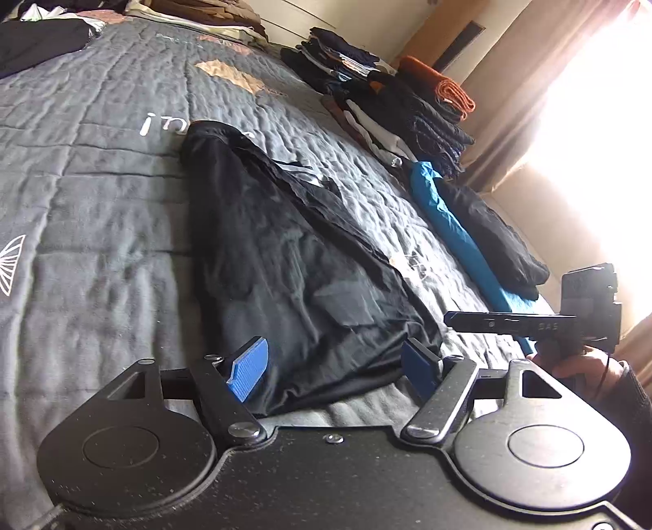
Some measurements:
3D dist point x=524, y=196 to point x=381, y=387: 146.9 centimetres.
point x=491, y=257/point x=591, y=216 closer to camera: Point x=491, y=257.
point x=524, y=196 camera distance: 130.0 centimetres.
depth of point x=377, y=361: 26.0 centimetres.
estimated depth of point x=448, y=123: 71.3 centimetres.
